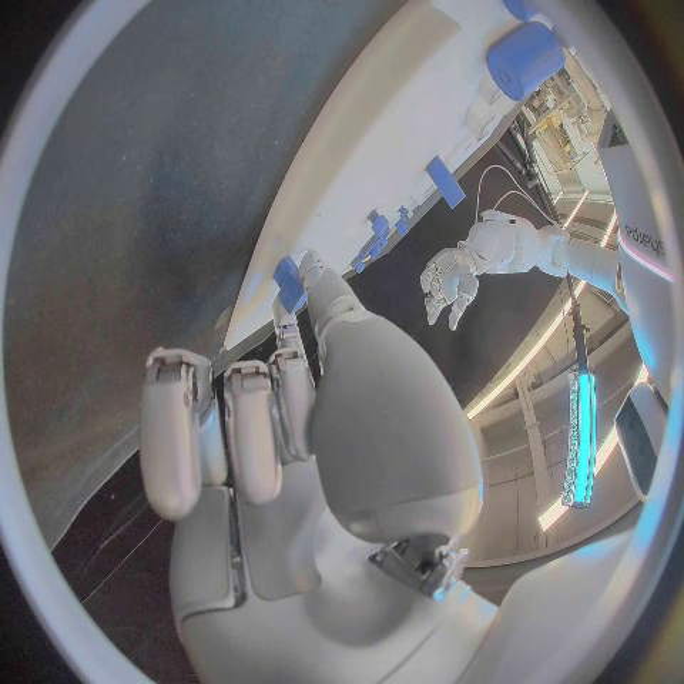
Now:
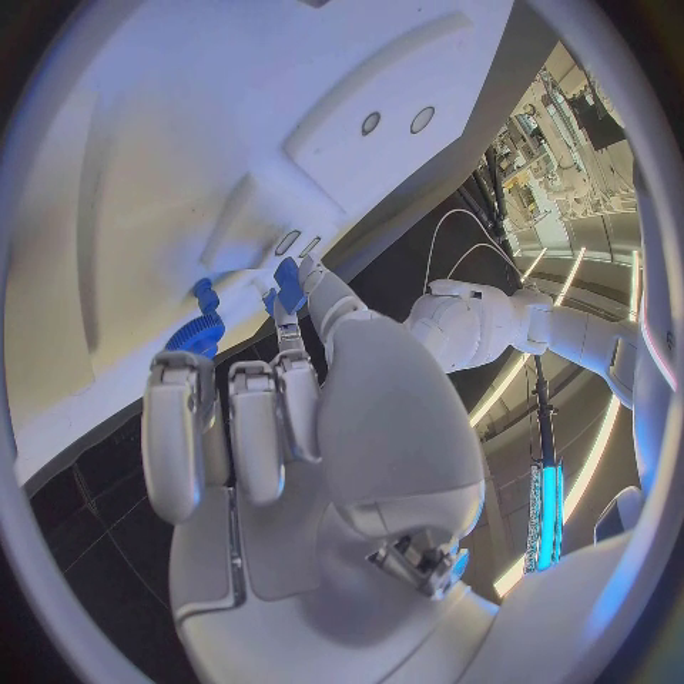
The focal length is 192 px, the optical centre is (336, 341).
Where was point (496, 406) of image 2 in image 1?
[542, 355]
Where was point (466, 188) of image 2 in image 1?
[502, 142]
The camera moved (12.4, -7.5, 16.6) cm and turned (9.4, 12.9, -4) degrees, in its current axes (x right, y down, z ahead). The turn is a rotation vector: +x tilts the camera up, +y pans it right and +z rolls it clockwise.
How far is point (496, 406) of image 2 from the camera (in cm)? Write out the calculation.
Same point in image 1: (542, 355)
Lens distortion: too large to triangulate
Depth ≈ 230.5 cm
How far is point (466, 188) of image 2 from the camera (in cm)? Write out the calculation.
Same point in image 1: (502, 142)
Lens distortion: too large to triangulate
Depth ≈ 51.1 cm
